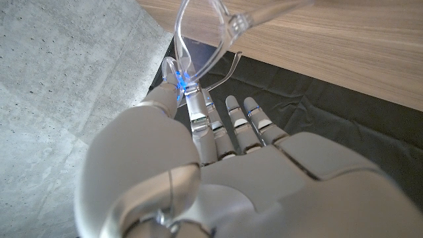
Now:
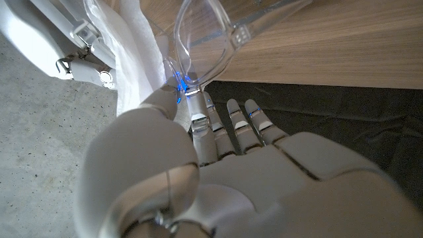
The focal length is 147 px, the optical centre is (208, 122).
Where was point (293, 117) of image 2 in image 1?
[240, 85]
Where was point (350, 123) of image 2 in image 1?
[273, 96]
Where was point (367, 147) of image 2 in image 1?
[277, 114]
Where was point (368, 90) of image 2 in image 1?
[290, 73]
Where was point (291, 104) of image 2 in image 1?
[240, 74]
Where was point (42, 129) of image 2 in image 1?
out of view
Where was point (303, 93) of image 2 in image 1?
[251, 66]
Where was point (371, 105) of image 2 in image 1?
[288, 84]
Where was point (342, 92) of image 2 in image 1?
[275, 71]
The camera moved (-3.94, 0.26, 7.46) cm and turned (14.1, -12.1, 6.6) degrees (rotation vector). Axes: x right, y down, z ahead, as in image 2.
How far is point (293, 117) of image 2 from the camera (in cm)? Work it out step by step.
Match in image 1: (240, 85)
Lens distortion: small
Corrected for the turn = (240, 85) rotated by (-14.1, 12.1, -6.6) degrees = (270, 115)
Parallax in x = 270 - 293 = -23 px
Pixels from centre = 270 - 208 = 62 px
Depth = (focal length × move right - pixels from centre × move ahead) / parallax = (147 × (-3.94) - 62 × 7.46) / (-23) = (-579.18 - 462.52) / (-23) = -1041.7 / (-23) = 45.3 cm
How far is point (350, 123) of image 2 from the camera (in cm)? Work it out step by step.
Match in image 1: (273, 96)
Lens distortion: small
Corrected for the turn = (273, 96) rotated by (-14.1, 12.1, -6.6) degrees = (311, 122)
Parallax in x = 311 - 350 = -39 px
Pixels from centre = 311 - 208 = 103 px
Depth = (focal length × move right - pixels from centre × move ahead) / parallax = (147 × (-3.94) - 103 × 7.46) / (-39) = (-579.18 - 768.38) / (-39) = -1347.56 / (-39) = 34.6 cm
